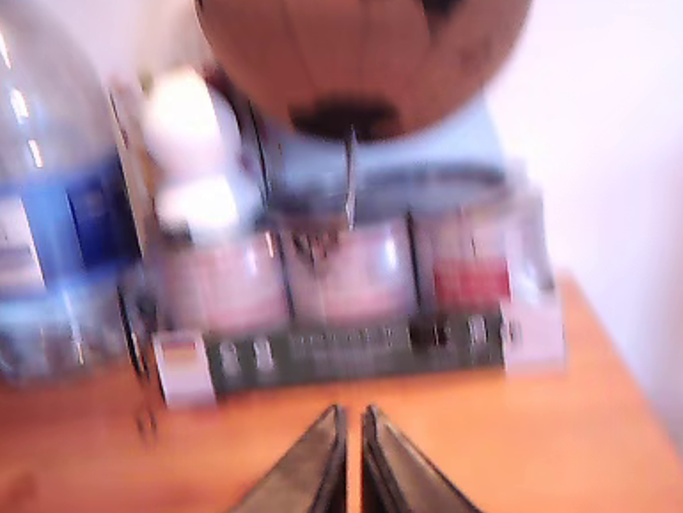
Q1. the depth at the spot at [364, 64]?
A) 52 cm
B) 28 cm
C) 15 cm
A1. A

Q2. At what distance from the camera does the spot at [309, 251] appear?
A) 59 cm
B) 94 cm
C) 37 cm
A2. A

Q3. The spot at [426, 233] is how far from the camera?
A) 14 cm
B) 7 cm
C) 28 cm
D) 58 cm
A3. D

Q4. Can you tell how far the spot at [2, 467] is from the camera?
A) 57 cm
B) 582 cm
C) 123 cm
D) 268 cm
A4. A

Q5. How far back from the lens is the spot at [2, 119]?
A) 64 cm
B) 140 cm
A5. A

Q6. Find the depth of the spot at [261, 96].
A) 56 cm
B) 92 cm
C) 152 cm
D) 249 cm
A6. A

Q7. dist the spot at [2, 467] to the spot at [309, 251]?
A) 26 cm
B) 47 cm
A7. A

